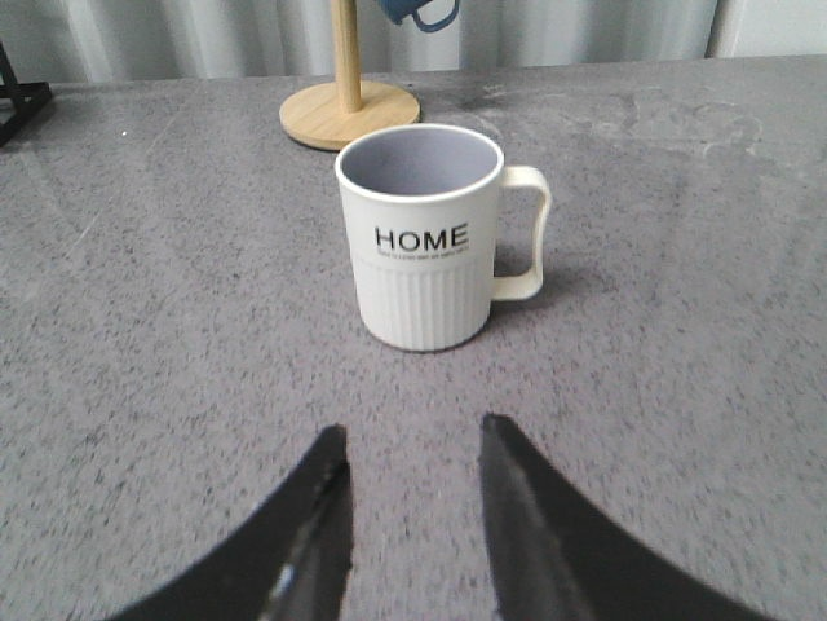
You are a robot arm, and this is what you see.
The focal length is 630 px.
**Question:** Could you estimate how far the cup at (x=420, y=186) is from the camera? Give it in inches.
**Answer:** The cup at (x=420, y=186) sits about 14.2 inches away.

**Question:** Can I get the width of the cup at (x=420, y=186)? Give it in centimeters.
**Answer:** 10.3 centimeters or so.

